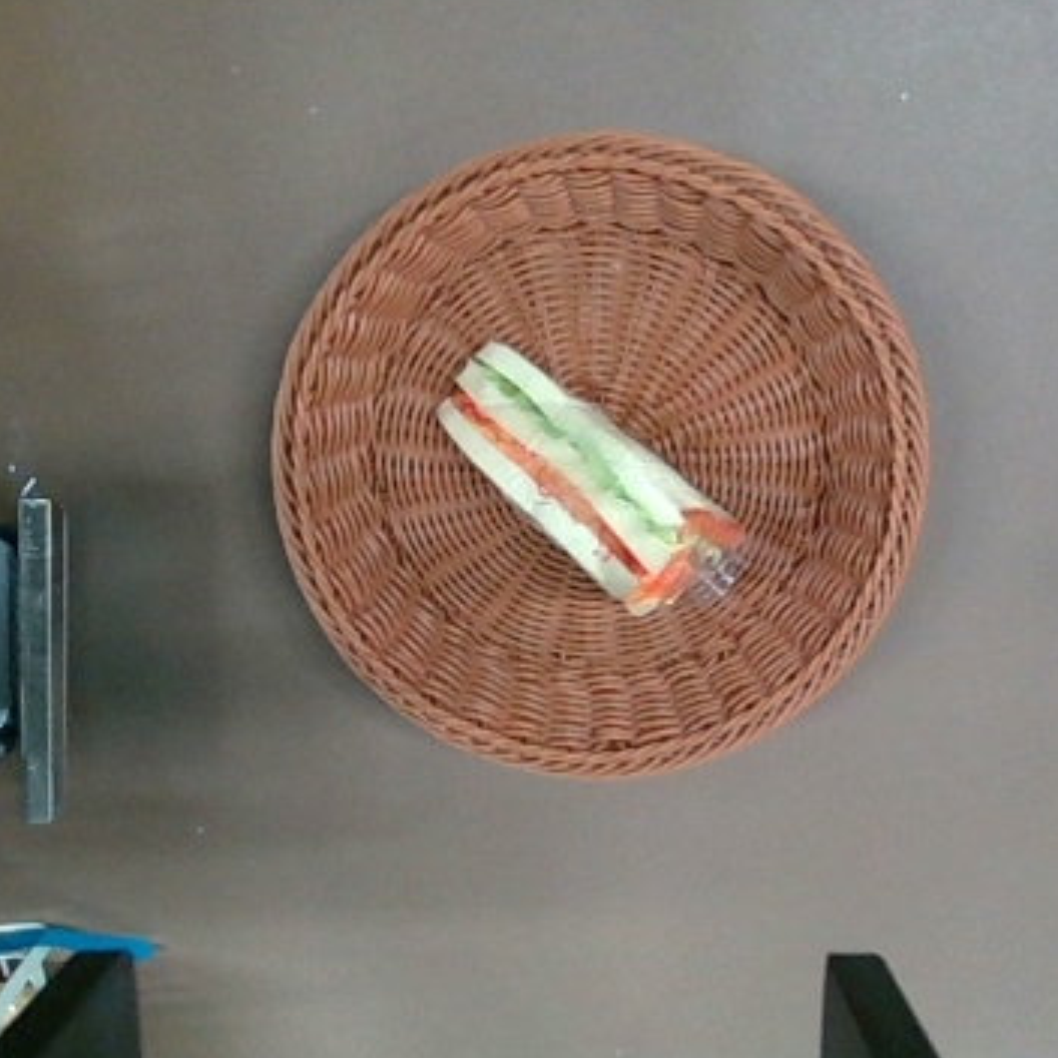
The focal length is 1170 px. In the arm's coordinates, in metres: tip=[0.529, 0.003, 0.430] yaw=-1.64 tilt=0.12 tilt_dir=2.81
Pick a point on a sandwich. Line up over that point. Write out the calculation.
Sandwich: at (596, 479)
Where the gripper would land: (566, 500)
Offset right in the image ≈ 0.012 m
Offset up in the image ≈ 0.008 m
Image right, in the arm's axes = (cos(yaw), sin(yaw)) = (cos(-1.64), sin(-1.64)) = (-0.069, -0.998)
Image up, in the arm's axes = (-sin(yaw), cos(yaw)) = (0.998, -0.069)
Move = offset right · image right + offset up · image up = 0.012 · (-0.069, -0.998) + 0.008 · (0.998, -0.069) = (0.007, -0.013) m
New position = tip + move = (0.529, 0.003) + (0.007, -0.013) = (0.536, -0.010) m
Distance to move = √(0.007² + (-0.013)²) = 0.015 m
Lined up to begin with (within 0.02 m)? 0.015 < 0.02, so yes
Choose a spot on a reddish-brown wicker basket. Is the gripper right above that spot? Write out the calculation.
Reddish-brown wicker basket: at (392, 617)
Where the gripper would land: (566, 500)
Offset right in the image ≈ -0.088 m
Offset up in the image ≈ -0.071 m
Image right, in the arm's axes = (cos(yaw), sin(yaw)) = (cos(-1.64), sin(-1.64)) = (-0.069, -0.998)
Image up, in the arm's axes = (-sin(yaw), cos(yaw)) = (0.998, -0.069)
Move = offset right · image right + offset up · image up = -0.088 · (-0.069, -0.998) + (-0.071) · (0.998, -0.069) = (-0.065, 0.093) m
New position = tip + move = (0.529, 0.003) + (-0.065, 0.093) = (0.464, 0.096) m
Distance to move = √((-0.065)² + 0.093²) = 0.113 m
Lined up (within 0.02 m)? 0.113 ≥ 0.02, so no
